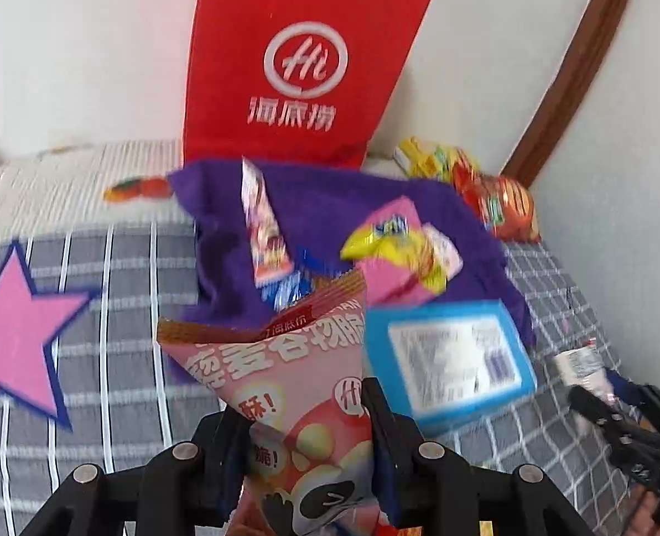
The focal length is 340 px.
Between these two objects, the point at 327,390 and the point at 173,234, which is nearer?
the point at 327,390

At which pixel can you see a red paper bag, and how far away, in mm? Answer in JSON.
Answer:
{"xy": [302, 60], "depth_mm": 295}

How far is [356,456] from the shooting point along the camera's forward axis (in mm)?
85

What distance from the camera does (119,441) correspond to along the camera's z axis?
16.7 centimetres

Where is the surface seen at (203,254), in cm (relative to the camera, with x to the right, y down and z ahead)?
(-9.4, -1.1, 24.2)

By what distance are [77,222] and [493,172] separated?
0.80 m

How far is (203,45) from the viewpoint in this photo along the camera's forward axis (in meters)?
0.25

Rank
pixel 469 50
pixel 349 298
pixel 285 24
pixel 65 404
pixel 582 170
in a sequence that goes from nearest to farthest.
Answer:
1. pixel 349 298
2. pixel 65 404
3. pixel 285 24
4. pixel 469 50
5. pixel 582 170

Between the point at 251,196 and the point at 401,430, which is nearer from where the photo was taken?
the point at 401,430

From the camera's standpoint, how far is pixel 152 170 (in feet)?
1.17

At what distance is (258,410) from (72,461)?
17.5 cm

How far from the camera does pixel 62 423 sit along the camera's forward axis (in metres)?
0.16

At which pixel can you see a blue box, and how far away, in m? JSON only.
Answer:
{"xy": [451, 359], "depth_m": 0.224}

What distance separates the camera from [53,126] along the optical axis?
316 mm

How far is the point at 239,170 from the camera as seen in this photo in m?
0.34

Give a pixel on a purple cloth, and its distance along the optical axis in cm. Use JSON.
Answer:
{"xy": [346, 204], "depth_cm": 39.6}

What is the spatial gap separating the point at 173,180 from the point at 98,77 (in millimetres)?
207

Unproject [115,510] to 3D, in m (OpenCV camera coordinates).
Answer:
(-0.050, 0.056, 0.053)

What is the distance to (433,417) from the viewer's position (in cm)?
19.3

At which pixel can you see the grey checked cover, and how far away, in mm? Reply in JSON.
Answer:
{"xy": [53, 447], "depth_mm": 143}
